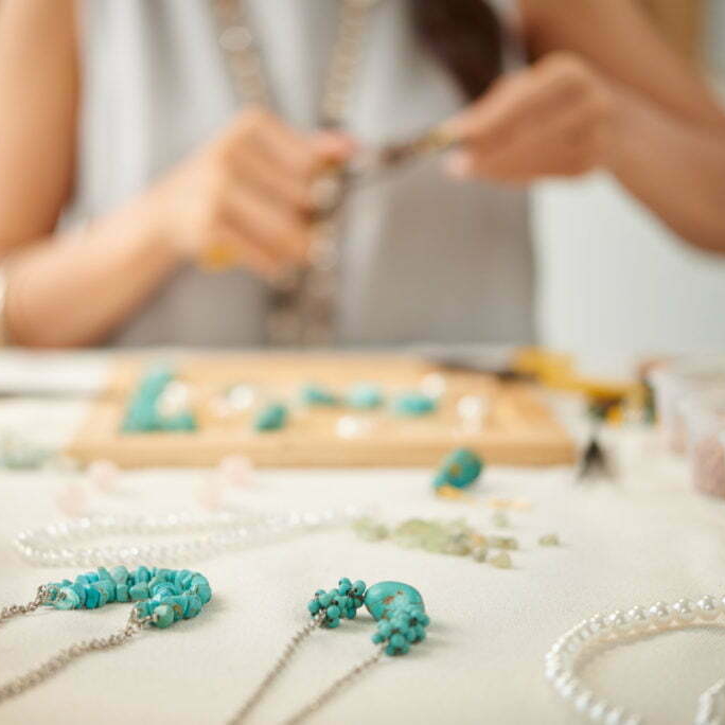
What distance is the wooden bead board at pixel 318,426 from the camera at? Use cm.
75.8 cm.
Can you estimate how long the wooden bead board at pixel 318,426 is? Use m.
0.259 m.
